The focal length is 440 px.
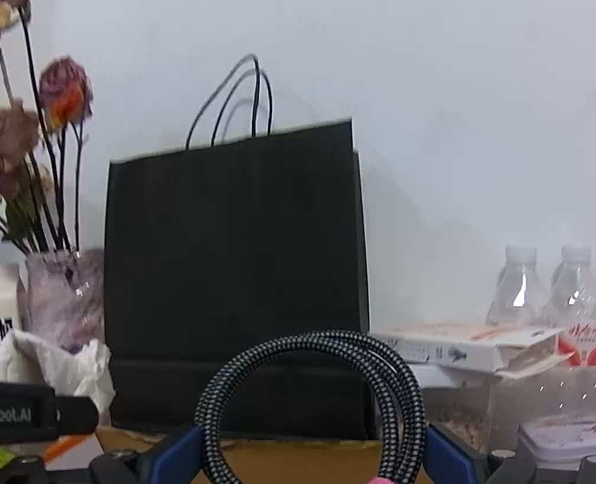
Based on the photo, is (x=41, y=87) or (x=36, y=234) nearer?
(x=41, y=87)

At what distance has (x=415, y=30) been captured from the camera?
45.4 centimetres

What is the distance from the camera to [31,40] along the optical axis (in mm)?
596

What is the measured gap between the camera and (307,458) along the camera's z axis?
30.9 centimetres

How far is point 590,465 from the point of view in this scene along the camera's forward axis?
70 millimetres

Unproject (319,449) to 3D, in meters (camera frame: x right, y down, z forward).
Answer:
(0.016, 0.158, 0.308)

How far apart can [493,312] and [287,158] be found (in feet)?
0.825

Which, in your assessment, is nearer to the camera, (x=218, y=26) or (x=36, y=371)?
(x=36, y=371)

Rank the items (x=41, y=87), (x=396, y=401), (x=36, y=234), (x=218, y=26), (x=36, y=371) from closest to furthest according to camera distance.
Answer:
(x=396, y=401)
(x=36, y=371)
(x=41, y=87)
(x=36, y=234)
(x=218, y=26)

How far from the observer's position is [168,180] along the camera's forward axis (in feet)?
1.289

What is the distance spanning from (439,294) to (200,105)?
1.153 ft

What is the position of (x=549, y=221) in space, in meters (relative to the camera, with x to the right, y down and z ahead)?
(0.264, -0.033, 0.410)

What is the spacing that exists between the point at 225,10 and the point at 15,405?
0.538 metres

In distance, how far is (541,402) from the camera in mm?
348

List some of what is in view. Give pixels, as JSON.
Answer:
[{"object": "coiled braided cable", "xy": [312, 426]}]

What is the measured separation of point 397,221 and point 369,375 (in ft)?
1.055

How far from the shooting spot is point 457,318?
428 mm

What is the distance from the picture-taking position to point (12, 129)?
34.4 centimetres
